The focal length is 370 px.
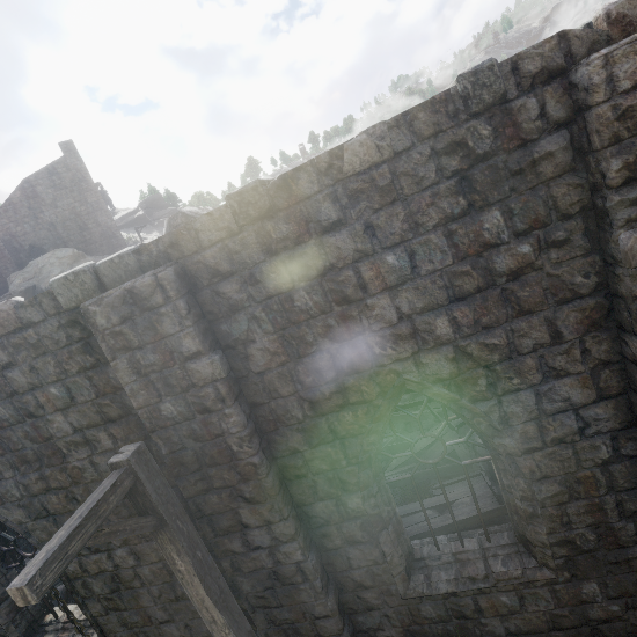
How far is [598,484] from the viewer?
4.48 meters

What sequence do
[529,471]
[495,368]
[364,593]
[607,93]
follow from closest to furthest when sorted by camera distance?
[607,93] < [495,368] < [529,471] < [364,593]

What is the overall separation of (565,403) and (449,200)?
2.64 meters

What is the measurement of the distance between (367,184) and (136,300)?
2883mm

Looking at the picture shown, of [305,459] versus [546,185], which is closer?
[546,185]

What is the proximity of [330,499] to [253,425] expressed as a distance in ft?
5.09

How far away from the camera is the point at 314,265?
13.5 feet

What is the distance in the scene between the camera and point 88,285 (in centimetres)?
450

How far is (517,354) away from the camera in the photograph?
411cm

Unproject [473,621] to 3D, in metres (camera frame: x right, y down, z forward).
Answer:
(2.22, 4.33, 5.49)

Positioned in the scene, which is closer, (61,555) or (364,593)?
(61,555)

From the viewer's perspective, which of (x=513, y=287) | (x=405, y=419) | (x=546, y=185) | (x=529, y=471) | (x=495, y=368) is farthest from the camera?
(x=405, y=419)

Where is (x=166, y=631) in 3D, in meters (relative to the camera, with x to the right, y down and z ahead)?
(-2.61, 5.35, 6.56)

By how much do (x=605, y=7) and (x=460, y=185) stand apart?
1754 mm

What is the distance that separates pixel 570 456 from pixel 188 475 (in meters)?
4.74

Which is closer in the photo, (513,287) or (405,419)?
(513,287)

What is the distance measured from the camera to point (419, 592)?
5483 mm

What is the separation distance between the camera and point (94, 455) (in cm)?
560

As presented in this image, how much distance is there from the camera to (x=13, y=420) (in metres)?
5.63

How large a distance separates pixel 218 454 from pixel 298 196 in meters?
3.34

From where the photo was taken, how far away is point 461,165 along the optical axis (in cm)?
356

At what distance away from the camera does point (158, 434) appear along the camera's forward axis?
15.9 ft

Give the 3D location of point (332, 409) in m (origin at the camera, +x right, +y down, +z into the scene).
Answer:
(0.18, 1.14, 4.72)
